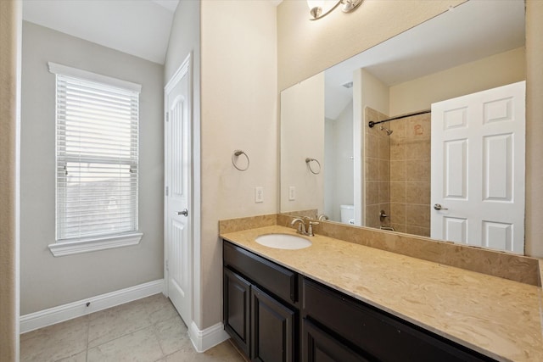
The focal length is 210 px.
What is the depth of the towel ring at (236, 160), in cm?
168.0
